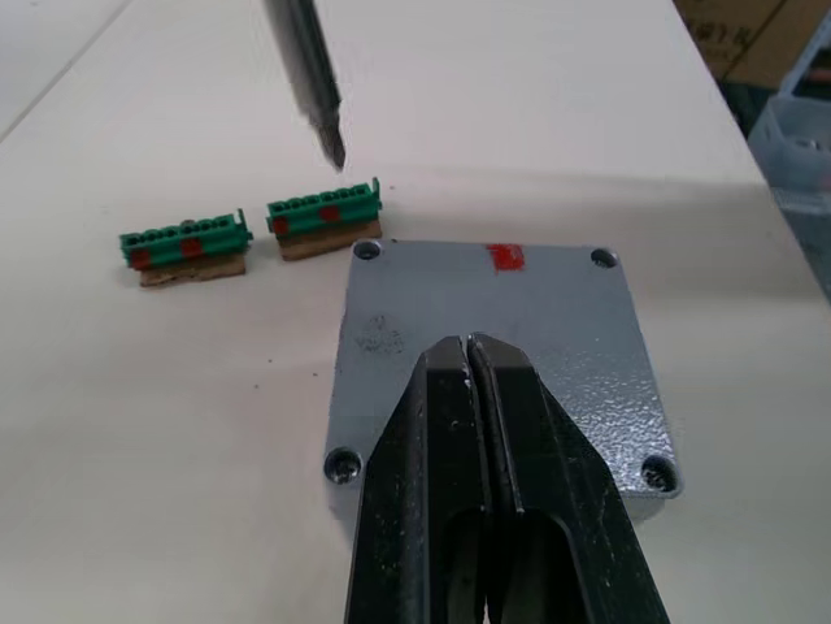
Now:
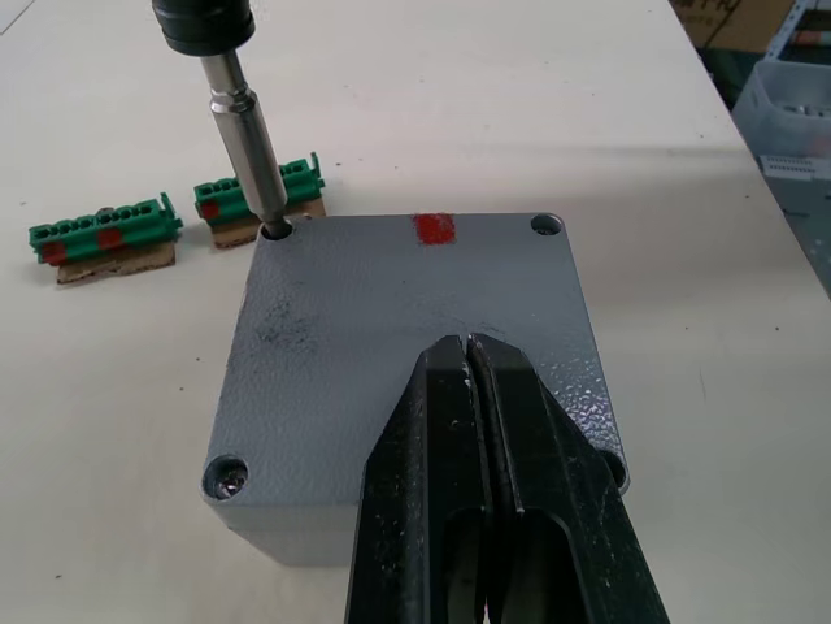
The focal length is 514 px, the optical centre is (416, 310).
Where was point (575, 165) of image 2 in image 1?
[611, 198]
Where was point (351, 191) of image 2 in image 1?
[405, 214]
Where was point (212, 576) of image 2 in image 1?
[292, 553]
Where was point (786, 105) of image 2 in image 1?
[798, 140]
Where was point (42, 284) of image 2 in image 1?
[126, 286]
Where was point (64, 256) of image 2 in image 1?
[149, 262]
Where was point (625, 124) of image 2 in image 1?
[656, 161]
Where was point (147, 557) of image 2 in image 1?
[233, 534]
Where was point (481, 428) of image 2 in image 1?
on the gripper
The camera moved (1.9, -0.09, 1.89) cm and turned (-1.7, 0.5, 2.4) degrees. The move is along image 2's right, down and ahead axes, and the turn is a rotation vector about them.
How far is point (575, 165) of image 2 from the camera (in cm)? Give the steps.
Same point in image 1: (611, 198)
Lens distortion: small
With the camera's turn undone = (611, 198) rotated by (1.7, -0.5, -2.4) degrees = (602, 174)
Parallax in x = 602 - 575 = 27 px
Pixels from centre = 602 - 416 = 186 px
Depth = (focal length * move right - pixels from centre * move ahead) / parallax = (514 * 1.9 - 186 * 1.89) / 27 = (976.6 - 351.54) / 27 = 625.06 / 27 = 23.2 cm
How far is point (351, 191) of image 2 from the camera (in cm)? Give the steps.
Same point in image 1: (405, 214)
Lens distortion: small
With the camera's turn undone = (405, 214) rotated by (1.7, -0.5, -2.4) degrees = (396, 199)
Parallax in x = 396 - 351 = 45 px
Pixels from centre = 396 - 416 = -20 px
Depth = (focal length * move right - pixels from centre * move ahead) / parallax = (514 * 1.9 - (-20) * 1.89) / 45 = (976.6 - (-37.8)) / 45 = 1014.4 / 45 = 22.5 cm
